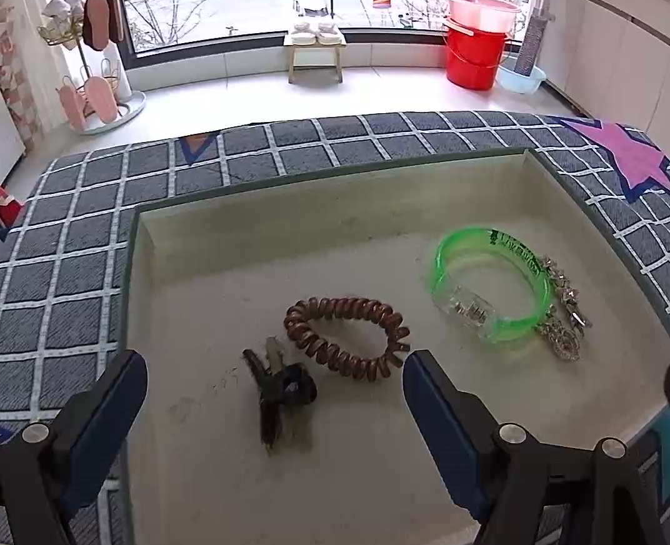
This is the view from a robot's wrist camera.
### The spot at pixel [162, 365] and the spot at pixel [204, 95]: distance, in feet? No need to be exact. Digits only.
5

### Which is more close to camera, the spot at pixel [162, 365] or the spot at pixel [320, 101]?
spot at pixel [162, 365]

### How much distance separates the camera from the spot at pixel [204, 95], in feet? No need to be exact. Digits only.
5

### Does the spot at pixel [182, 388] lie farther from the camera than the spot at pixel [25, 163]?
no

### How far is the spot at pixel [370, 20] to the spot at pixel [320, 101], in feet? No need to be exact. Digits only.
2

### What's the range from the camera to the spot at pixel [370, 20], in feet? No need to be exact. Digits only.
5

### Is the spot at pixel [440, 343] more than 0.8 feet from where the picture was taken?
no

